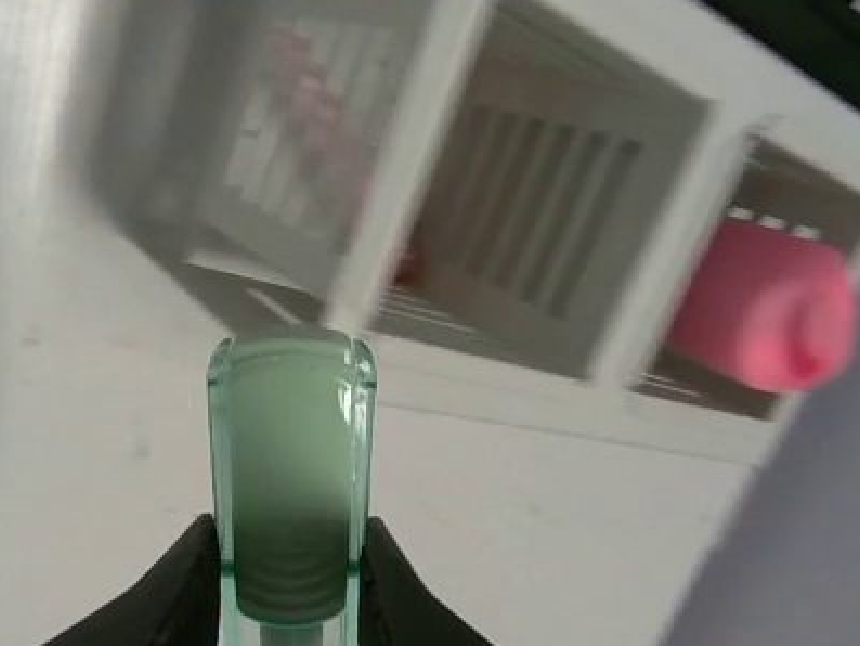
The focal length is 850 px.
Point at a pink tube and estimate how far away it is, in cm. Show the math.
Pixel: (767, 317)
Endpoints: (745, 382), (806, 238)
Size in pixels = √((806 - 745)² + (382 - 238)²) = 156 px
Actual size ≈ 4.1 cm
Depth = focal length × actual size / size in pixels = 850 × 4.1 / 156 = 22.3 cm
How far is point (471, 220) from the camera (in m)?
0.268
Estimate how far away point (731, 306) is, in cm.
22.5
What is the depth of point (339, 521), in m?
0.139
